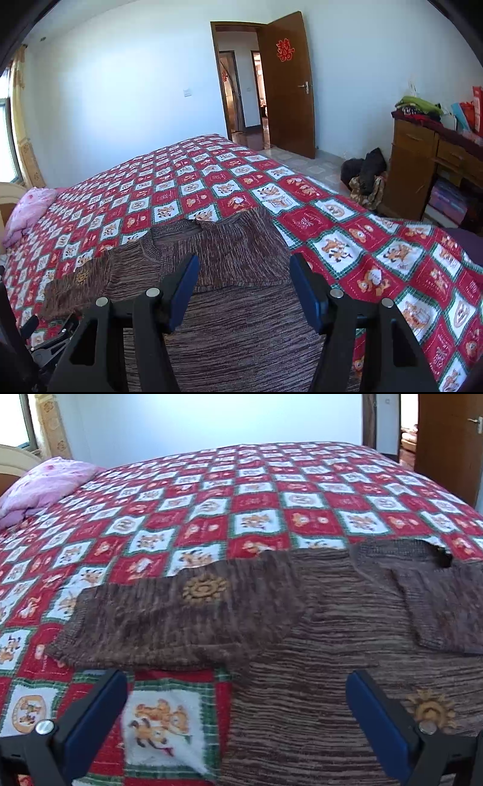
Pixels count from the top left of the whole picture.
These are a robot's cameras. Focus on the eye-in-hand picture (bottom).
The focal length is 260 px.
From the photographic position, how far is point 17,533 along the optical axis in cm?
67.8

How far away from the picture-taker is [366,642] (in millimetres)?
221

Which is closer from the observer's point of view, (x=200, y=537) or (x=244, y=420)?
(x=200, y=537)

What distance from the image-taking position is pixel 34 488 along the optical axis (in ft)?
2.75

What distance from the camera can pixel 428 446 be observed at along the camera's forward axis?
188.5 cm

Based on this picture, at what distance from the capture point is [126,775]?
0.489 ft

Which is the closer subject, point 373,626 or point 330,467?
point 373,626

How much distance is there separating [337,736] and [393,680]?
73mm

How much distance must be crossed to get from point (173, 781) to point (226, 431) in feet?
7.54

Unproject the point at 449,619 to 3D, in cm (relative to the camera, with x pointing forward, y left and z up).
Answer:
(22.5, -23.6, -3.1)

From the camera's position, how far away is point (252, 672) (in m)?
0.21

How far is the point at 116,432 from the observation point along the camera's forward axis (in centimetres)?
183.1

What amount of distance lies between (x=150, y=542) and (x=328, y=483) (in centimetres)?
44.6

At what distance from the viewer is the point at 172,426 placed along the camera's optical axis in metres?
1.85

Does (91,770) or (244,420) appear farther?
(244,420)

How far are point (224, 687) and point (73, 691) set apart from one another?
16.0 cm

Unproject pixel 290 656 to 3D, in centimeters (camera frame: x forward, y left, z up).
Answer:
(21.8, -4.2, -5.7)
